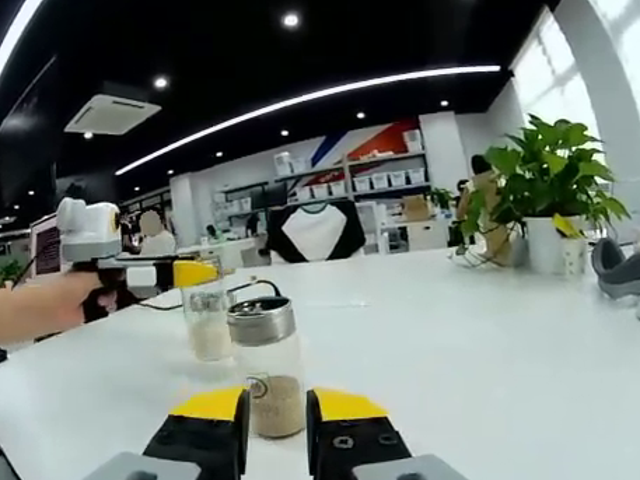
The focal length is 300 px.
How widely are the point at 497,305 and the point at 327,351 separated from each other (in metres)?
0.307

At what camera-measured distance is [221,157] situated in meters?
5.495

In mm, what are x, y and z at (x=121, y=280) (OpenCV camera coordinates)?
(-204, 41, 253)

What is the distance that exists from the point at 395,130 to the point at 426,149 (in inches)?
27.90

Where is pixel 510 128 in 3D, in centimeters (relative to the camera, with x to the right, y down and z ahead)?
(300.7, -174.1, 363.9)

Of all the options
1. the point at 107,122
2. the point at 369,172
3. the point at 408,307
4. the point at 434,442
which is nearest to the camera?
the point at 434,442

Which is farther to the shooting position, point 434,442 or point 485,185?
point 485,185

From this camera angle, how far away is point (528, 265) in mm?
584

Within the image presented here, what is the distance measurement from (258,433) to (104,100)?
323.4cm

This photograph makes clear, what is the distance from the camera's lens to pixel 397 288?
649mm

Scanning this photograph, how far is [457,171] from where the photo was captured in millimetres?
4616

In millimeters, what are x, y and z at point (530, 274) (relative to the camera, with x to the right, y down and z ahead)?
(489, 70, 550)

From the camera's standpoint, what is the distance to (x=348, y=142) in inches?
212.69

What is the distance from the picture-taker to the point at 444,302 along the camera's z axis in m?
0.507

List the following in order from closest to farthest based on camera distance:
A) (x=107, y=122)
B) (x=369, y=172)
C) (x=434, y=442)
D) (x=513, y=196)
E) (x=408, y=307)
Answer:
(x=434, y=442) < (x=408, y=307) < (x=513, y=196) < (x=107, y=122) < (x=369, y=172)

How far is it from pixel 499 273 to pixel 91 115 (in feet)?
11.840

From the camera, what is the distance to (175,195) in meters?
5.217

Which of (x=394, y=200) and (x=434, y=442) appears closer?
(x=434, y=442)

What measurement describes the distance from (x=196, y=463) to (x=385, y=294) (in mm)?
599

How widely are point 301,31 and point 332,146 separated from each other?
297.1 centimetres

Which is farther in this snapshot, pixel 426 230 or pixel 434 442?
pixel 426 230

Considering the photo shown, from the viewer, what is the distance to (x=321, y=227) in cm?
145.4

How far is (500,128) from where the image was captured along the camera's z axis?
4.009 meters
